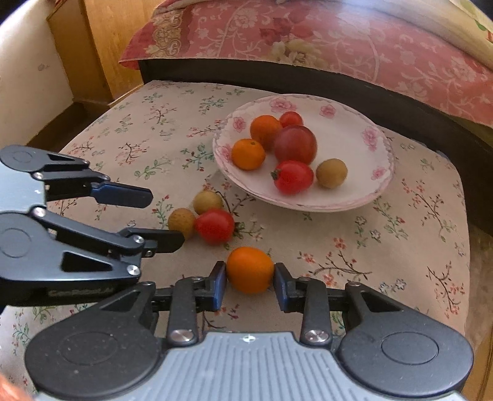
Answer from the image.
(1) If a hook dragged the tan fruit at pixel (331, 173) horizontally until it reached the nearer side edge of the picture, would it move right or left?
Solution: Right.
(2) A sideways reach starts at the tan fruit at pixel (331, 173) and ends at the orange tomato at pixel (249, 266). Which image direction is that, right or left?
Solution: Left.
